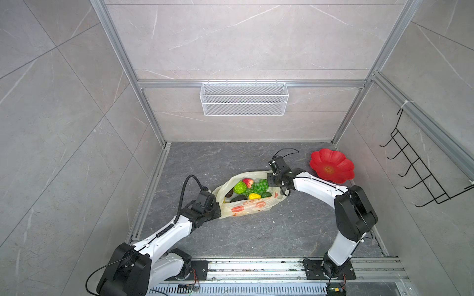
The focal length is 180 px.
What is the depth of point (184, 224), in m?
0.57
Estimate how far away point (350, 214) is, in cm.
47.6
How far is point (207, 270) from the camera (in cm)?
75.2
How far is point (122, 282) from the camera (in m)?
0.42
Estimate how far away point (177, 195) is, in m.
0.98
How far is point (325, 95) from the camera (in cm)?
100.8
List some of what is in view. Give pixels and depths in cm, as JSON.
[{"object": "black wire hook rack", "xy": [398, 136], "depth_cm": 77.4}, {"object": "white wire mesh basket", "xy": [217, 101], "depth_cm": 90.2}]
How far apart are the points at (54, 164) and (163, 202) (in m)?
0.49
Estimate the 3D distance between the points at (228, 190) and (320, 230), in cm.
48.0
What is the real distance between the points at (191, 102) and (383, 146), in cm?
100.3
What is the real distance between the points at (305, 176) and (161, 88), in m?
0.86
